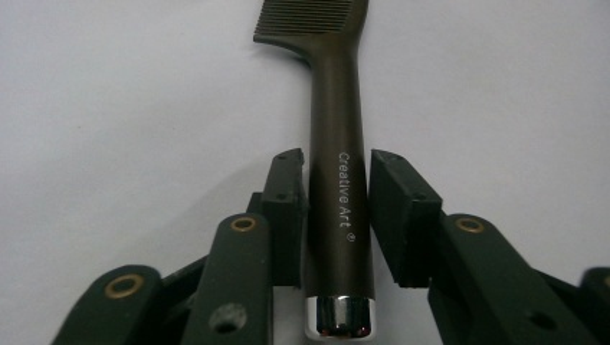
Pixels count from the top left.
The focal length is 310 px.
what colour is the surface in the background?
it's a pale greyish white.
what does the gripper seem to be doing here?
gripping or lining up on a comb's handle
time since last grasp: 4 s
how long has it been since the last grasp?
4 seconds
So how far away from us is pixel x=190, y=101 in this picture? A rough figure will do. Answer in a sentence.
The distance between the lens and pixel x=190, y=101 is 5 inches.
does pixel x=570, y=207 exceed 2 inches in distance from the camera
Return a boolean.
true
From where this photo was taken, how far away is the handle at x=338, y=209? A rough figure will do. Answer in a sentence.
The estimated depth of the handle at x=338, y=209 from the camera is 3 inches.
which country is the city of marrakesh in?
marrakesh is in morocco.
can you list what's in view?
a dark comb, gripper jaws and a plain pale surface
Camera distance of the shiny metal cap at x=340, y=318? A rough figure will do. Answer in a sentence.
Judging by eye, the shiny metal cap at x=340, y=318 is 3 inches from the camera.
